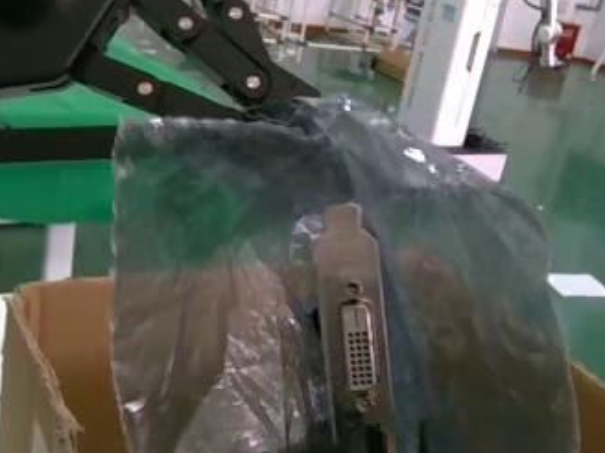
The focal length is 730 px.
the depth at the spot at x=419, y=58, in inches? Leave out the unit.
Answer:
126.8
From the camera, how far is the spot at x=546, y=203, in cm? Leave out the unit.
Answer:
356.4
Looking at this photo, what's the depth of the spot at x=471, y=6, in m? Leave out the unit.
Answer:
3.000
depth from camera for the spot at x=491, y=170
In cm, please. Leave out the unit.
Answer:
336.6
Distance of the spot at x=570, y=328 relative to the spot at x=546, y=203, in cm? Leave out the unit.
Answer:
127.5
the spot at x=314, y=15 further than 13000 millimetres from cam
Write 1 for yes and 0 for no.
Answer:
0
